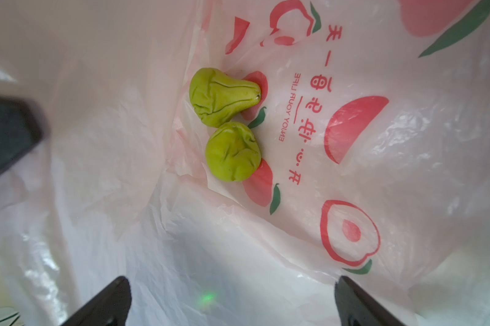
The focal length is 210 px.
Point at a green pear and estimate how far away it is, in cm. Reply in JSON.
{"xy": [220, 96], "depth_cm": 23.0}
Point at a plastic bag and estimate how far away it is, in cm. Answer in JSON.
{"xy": [350, 224], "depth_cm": 18.4}
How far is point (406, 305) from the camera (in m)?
0.161
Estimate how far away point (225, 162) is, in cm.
22.5
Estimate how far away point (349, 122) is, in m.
0.172
